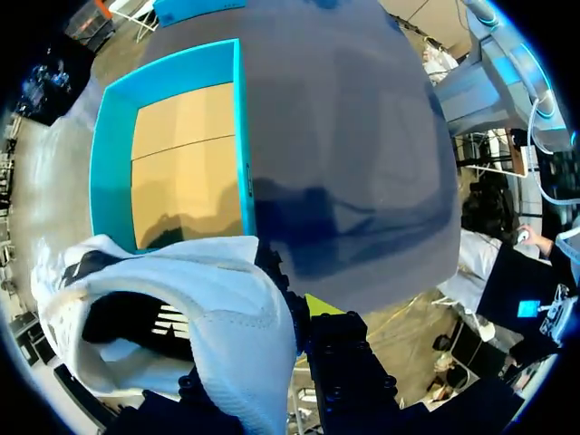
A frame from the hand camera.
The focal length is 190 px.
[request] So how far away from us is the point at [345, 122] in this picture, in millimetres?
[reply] The depth is 382 millimetres.
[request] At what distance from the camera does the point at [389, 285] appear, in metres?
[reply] I'd estimate 0.431 metres.
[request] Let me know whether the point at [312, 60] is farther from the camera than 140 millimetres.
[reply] Yes.
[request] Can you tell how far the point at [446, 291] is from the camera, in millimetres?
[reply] It's 898 millimetres away.
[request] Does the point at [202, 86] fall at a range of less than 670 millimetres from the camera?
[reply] Yes.
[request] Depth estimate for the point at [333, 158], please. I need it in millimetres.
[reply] Maybe 386 millimetres.
